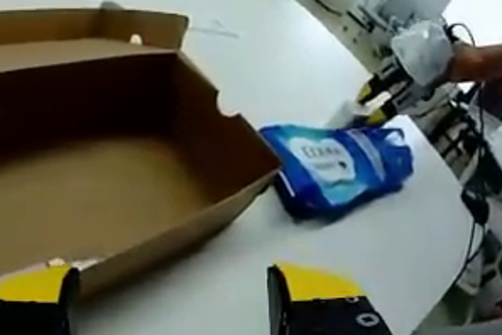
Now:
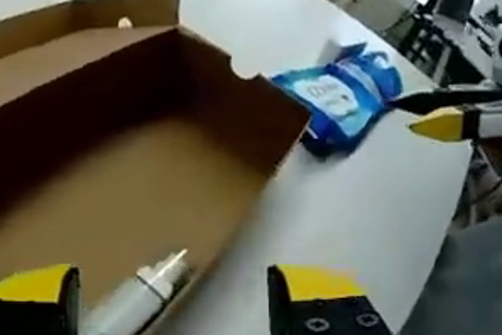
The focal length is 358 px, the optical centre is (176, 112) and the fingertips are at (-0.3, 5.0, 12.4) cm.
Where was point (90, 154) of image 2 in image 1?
[65, 149]
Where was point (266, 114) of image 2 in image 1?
[237, 154]
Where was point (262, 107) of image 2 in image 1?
[236, 146]
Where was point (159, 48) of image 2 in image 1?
[152, 66]
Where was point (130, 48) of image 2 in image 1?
[125, 59]
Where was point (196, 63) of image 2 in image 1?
[184, 90]
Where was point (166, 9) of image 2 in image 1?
[174, 34]
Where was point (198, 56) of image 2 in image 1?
[187, 84]
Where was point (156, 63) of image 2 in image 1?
[146, 80]
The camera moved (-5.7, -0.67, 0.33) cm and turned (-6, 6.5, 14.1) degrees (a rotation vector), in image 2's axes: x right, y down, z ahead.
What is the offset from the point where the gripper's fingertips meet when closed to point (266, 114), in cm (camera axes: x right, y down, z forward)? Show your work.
In image 1: (237, 154)
Lens distortion: small
Corrected for the turn = (237, 154) rotated by (6, -6.5, -14.1) degrees = (200, 105)
Shift in x = 200 - 266 = -66 px
Pixels from centre = 200 - 176 = 24 px
Depth = (focal length × move right - pixels from centre × move ahead) / shift = (358 × (-5.7) - 24 × 0.33) / (-66) = (-2040.6 - 7.92) / (-66) = -2048.52 / (-66) = 31.0 cm
Right of the camera = (x - centre x) × depth / focal length = (266 - 176) × 31.0 / 358 = 7.8 cm
Down from the camera = (y - centre y) × depth / focal length = (114 - 112) × 31.0 / 358 = 0.2 cm
Offset = (right, down, depth) - fingertips = (7.8, 0.2, 31.0) - (-0.3, 5.0, 12.4) = (8.1, -4.8, 18.6) cm
If I closed now, would that point be between the fingertips? no
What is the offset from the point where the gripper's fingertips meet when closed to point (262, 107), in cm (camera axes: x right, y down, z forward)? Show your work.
In image 1: (236, 146)
Lens distortion: small
Corrected for the turn = (236, 146) rotated by (6, -6.5, -14.1) degrees = (197, 98)
Shift in x = 197 - 262 = -65 px
Pixels from centre = 197 - 176 = 21 px
Depth = (focal length × move right - pixels from centre × move ahead) / shift = (358 × (-5.7) - 21 × 0.33) / (-65) = (-2040.6 - 6.93) / (-65) = -2047.53 / (-65) = 31.5 cm
Right of the camera = (x - centre x) × depth / focal length = (262 - 176) × 31.5 / 358 = 7.6 cm
Down from the camera = (y - centre y) × depth / focal length = (107 - 112) × 31.5 / 358 = -0.4 cm
Offset = (right, down, depth) - fingertips = (7.6, -0.4, 31.5) - (-0.3, 5.0, 12.4) = (7.9, -5.4, 19.1) cm
If I closed now, would that point be between the fingertips? no
